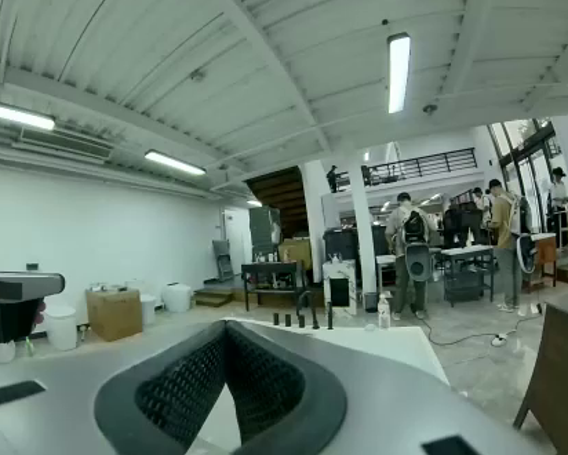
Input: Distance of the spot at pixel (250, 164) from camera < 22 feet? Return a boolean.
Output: true
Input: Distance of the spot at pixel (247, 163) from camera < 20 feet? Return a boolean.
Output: true
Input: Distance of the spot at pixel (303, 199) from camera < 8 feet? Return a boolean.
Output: false
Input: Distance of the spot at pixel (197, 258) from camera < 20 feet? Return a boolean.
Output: true
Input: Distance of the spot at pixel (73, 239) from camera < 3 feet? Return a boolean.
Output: false
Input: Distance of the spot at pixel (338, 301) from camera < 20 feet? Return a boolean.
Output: true
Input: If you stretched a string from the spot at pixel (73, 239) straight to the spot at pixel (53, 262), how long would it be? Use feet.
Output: 1.6 feet
